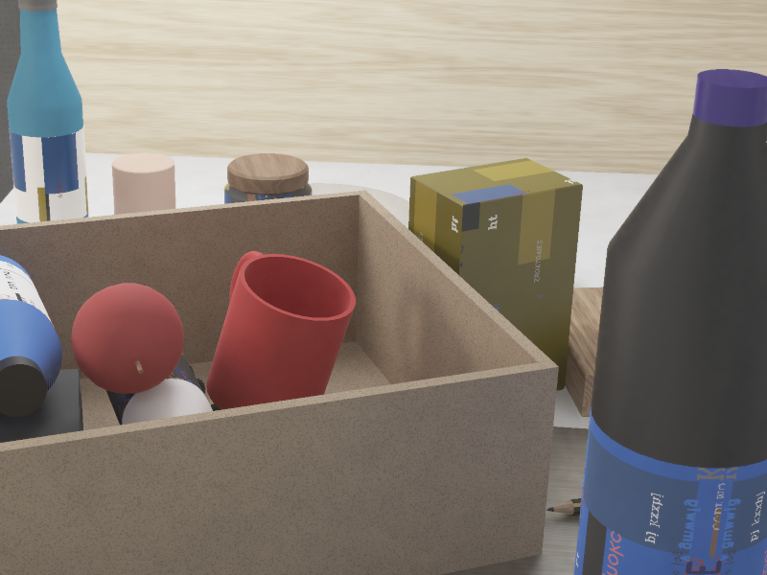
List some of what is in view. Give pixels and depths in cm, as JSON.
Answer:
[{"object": "bottle", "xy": [45, 124], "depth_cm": 110.2}]

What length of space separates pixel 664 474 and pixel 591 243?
67.6 centimetres

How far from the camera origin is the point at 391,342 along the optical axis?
95.7 cm

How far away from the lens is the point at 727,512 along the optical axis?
58.5 centimetres

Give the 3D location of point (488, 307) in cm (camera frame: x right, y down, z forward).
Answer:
(6.2, 1.2, 80.8)

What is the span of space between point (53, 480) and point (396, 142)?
0.829 metres

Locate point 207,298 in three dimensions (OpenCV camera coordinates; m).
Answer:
(-0.125, 0.008, 0.973)

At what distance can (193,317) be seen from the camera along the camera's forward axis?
0.974 metres

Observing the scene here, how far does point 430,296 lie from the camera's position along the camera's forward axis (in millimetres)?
878

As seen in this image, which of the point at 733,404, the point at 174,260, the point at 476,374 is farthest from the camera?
the point at 174,260

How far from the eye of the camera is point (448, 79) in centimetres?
140.0

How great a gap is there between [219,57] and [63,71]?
31.1 cm

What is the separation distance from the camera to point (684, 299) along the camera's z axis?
0.550 m

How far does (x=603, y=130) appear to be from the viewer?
55.77 inches

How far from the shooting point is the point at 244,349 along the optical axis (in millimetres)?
825

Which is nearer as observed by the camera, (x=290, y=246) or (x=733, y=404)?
(x=733, y=404)

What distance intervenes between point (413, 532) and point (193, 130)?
0.776 m

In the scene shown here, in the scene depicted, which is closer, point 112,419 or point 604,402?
point 604,402
